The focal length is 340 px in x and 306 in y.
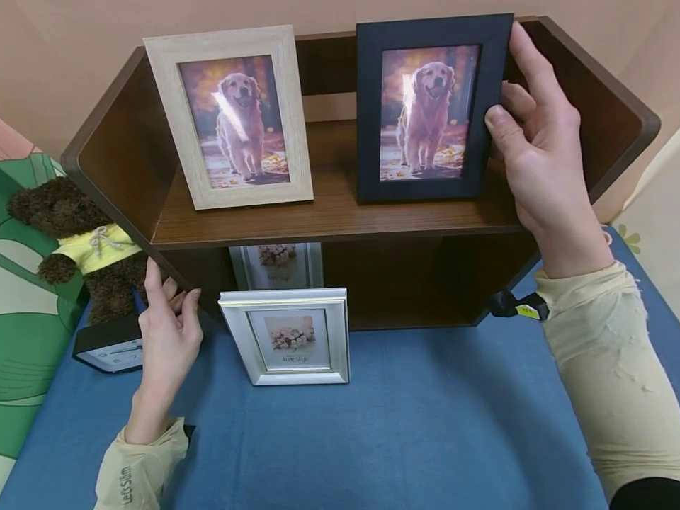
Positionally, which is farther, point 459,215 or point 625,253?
point 625,253

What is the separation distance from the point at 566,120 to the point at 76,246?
681mm

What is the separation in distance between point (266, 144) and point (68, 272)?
46.2 cm

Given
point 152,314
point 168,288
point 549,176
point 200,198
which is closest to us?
point 549,176

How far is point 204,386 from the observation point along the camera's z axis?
1.707 feet

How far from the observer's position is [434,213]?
0.328 m

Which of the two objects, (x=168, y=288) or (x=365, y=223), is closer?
(x=365, y=223)

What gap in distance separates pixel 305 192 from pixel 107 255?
0.457 metres

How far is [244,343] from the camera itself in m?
0.443

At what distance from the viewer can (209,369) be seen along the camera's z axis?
1.749 feet

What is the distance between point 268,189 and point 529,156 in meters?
0.220

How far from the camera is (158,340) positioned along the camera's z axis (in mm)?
357

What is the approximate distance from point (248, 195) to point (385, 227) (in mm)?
135

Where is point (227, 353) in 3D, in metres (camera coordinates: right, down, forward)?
(-0.182, 0.176, 0.537)

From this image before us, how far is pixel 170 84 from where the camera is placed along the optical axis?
0.271m

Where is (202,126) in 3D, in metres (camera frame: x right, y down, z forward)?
(-0.123, -0.127, 0.296)

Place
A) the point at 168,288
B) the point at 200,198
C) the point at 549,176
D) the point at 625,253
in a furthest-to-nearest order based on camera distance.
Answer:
the point at 625,253
the point at 168,288
the point at 200,198
the point at 549,176

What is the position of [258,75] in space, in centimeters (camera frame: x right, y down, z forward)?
(-6.8, -16.7, 27.9)

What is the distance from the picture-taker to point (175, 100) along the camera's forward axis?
276mm

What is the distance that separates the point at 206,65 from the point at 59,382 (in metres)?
0.582

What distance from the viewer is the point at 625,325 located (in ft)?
0.876

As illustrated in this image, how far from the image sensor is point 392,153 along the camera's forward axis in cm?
31.0

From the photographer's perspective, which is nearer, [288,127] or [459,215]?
[288,127]
